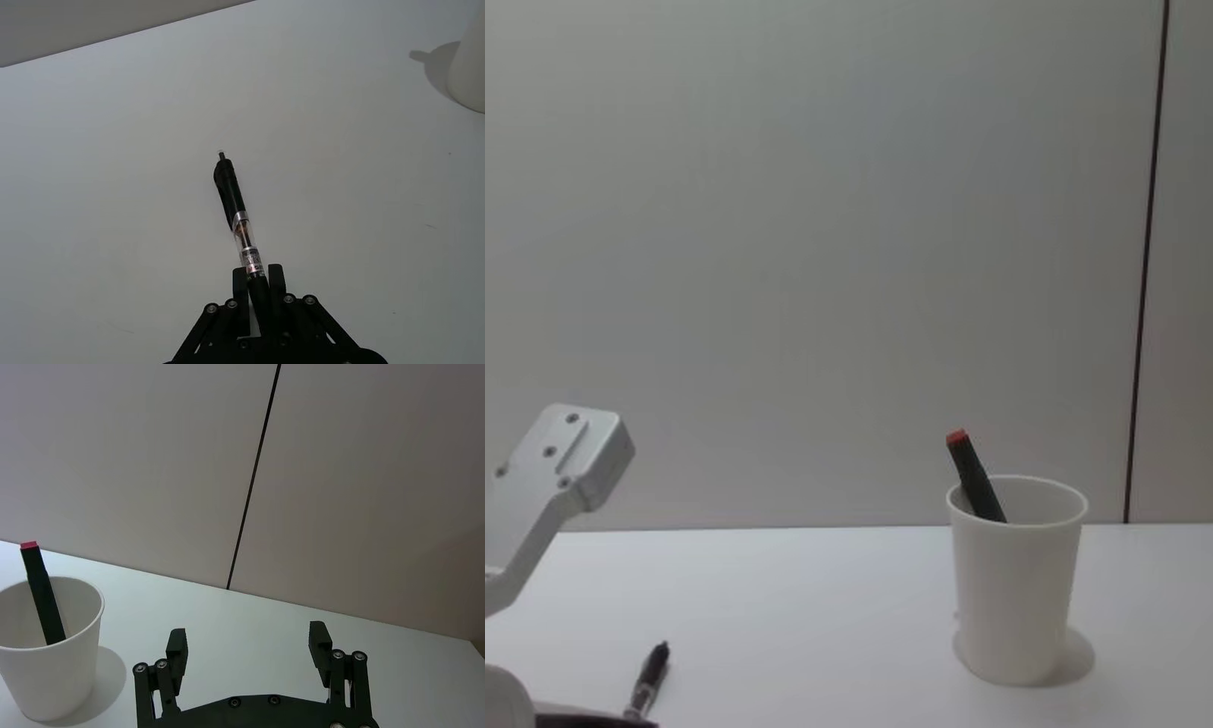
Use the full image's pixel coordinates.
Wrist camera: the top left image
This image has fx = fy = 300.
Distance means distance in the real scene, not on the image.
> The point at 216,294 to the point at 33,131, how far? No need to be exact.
My estimate is 22 cm.
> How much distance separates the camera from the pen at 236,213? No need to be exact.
21 cm, roughly.
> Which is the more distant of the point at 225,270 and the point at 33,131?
The point at 33,131 is further.
